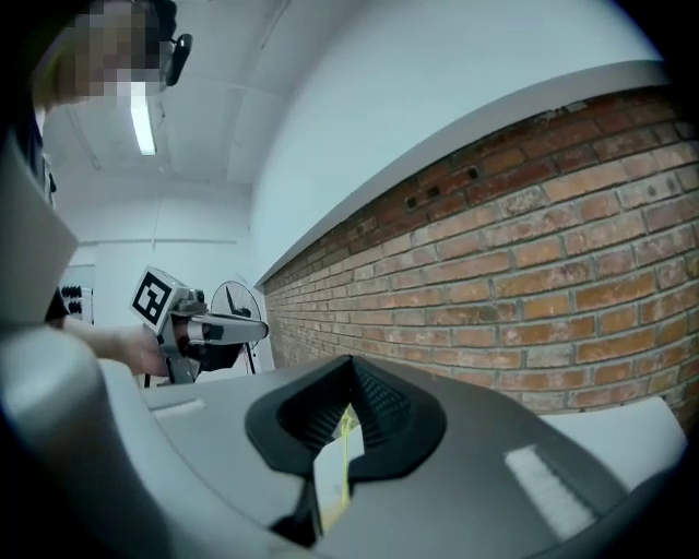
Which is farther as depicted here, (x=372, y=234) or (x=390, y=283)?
(x=372, y=234)

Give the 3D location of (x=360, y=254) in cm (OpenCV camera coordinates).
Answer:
(3.9, -9.1, 65.8)

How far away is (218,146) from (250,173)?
0.62 meters

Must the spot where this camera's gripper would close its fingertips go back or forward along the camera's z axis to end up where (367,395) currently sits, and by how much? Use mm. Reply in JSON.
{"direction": "back", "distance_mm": 23}

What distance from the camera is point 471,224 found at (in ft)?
1.14

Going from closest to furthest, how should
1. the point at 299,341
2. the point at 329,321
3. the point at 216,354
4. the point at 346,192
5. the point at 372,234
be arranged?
the point at 216,354
the point at 346,192
the point at 372,234
the point at 329,321
the point at 299,341

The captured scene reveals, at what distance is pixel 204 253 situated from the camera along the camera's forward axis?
1.83m

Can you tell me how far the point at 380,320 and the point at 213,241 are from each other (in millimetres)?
2542

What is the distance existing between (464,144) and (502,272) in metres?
0.32

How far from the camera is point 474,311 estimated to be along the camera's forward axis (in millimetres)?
350

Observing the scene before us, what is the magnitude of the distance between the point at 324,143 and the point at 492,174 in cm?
63.1

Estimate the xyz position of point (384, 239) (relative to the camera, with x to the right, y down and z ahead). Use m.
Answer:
(0.118, -0.132, 0.561)

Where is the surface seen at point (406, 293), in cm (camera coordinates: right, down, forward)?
(17.5, 5.0, 50.2)

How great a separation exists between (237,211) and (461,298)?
2.93 metres

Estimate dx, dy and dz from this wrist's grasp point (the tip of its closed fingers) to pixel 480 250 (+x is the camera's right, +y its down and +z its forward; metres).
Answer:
(0.319, -0.118, 0.231)

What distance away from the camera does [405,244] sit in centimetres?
50.0

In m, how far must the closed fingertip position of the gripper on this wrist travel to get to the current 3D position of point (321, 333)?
0.88

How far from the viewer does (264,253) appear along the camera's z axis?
1.41 m

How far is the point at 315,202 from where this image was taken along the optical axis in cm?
64.9

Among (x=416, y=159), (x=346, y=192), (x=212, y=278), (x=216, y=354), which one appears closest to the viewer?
(x=216, y=354)

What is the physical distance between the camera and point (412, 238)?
48.1cm

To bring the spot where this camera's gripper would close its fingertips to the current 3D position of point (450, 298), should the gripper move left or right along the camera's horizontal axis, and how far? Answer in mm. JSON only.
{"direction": "right", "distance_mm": 271}

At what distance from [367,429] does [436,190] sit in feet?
1.73

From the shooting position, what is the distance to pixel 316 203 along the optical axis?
25.40 inches

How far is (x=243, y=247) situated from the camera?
2173 mm

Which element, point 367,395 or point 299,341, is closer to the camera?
point 367,395
